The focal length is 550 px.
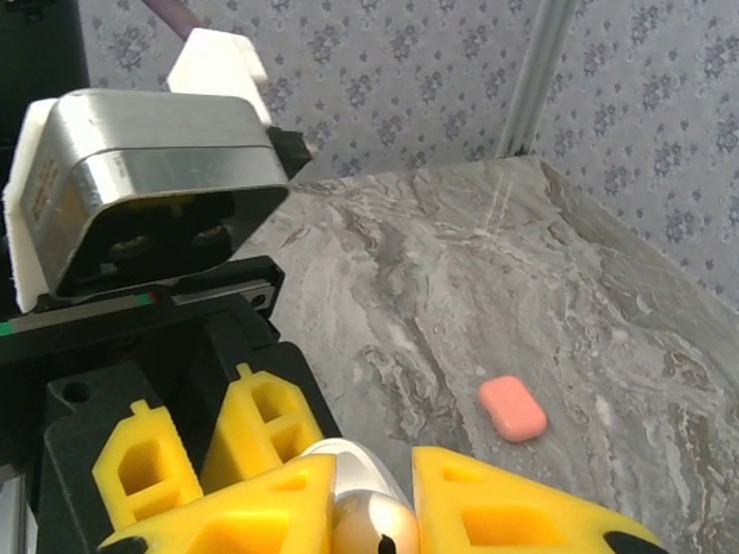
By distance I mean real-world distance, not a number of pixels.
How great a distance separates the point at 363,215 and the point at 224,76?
22.02 inches

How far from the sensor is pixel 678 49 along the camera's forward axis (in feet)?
2.149

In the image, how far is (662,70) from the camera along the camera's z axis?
67.8 centimetres

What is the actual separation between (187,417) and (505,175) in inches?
28.66

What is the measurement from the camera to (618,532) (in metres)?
0.064

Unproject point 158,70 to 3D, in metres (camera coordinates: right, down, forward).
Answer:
(-0.246, -0.241, 0.629)

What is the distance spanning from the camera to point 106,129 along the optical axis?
89 mm

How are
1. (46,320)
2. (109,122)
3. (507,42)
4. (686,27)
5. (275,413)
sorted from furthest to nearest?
(507,42) → (686,27) → (275,413) → (46,320) → (109,122)

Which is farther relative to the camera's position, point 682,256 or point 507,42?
point 507,42

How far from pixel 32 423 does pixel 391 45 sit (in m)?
0.702

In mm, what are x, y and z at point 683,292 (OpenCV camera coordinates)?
(373, 18, 644)

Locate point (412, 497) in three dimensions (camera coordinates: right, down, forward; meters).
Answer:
(0.032, 0.163, 0.404)

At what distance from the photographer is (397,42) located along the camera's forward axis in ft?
2.410

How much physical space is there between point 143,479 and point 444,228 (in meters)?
0.590

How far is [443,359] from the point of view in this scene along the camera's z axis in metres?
0.517

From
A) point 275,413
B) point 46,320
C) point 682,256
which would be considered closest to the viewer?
point 46,320

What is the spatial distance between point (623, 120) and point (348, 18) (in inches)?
15.59

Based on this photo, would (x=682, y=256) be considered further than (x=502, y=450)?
Yes

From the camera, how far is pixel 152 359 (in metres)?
0.148

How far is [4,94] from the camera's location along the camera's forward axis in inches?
5.96

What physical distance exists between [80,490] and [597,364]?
511 mm

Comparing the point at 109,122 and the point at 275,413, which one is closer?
the point at 109,122

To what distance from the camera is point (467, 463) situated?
3.30 inches
